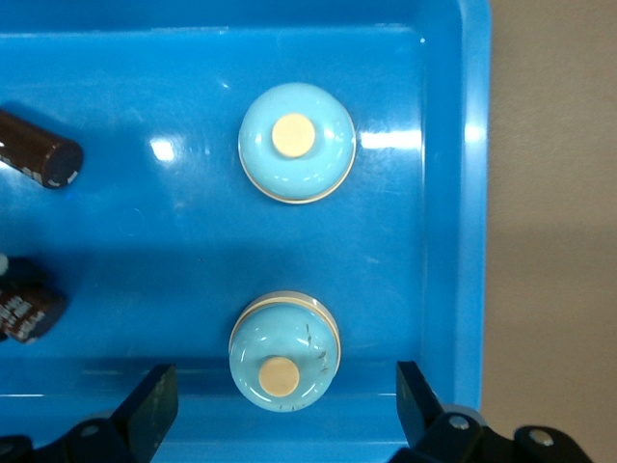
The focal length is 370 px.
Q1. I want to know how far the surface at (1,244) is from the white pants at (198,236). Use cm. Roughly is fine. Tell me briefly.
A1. I can't spot any white pants.

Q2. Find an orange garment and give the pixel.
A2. The camera can't see the orange garment from here.

